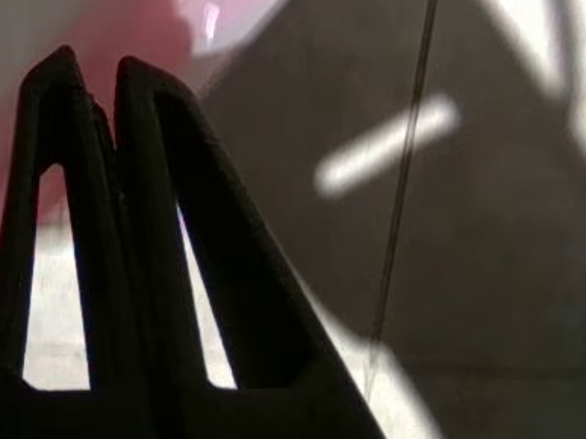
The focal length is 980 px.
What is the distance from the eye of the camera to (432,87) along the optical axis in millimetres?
393

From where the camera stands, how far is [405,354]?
0.446 meters

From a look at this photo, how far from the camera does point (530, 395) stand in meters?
0.466

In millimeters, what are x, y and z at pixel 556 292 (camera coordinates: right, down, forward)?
(103, 29, 445)

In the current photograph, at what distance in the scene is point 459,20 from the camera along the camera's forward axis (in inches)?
15.07

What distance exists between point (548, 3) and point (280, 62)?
0.320 feet

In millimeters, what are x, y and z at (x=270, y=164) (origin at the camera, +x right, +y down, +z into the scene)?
(-10, -22, 396)

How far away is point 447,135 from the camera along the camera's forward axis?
40.3 centimetres

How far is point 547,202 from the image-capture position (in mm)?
424

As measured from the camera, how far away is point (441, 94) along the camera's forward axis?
0.395m

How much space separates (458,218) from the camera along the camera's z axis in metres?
0.421

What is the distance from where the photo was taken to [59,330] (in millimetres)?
421

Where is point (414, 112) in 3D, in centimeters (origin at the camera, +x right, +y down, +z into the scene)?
(4.4, -4.1, 39.6)
